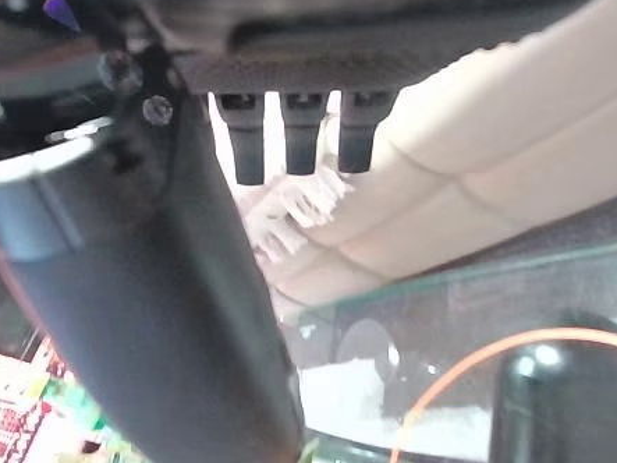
In this photo, of pixel (226, 87) and pixel (595, 253), the one closer to the camera is pixel (226, 87).
From the viewpoint of this photo, pixel (201, 364) is 72 mm away.
The camera is separated from pixel (245, 384) by 81 mm.
The distance from pixel (201, 364) to pixel (347, 101) is 75 mm.
